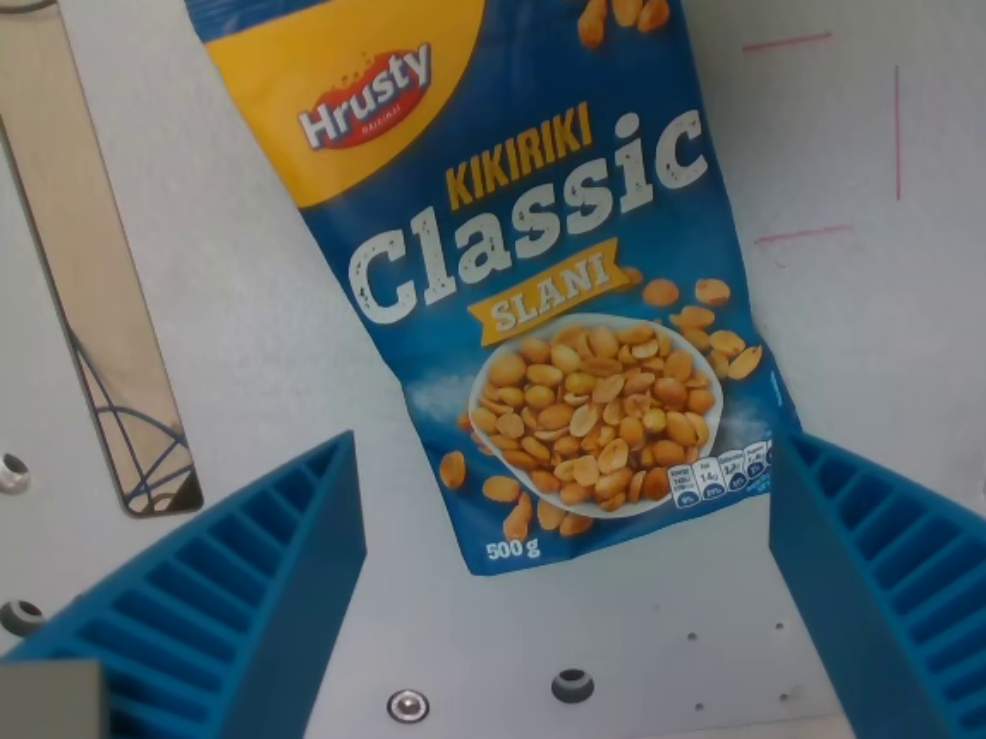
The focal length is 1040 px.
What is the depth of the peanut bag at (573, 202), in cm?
34.2
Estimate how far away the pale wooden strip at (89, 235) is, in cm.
37.5
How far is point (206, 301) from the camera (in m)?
0.379
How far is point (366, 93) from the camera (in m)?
0.319
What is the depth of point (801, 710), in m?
0.468
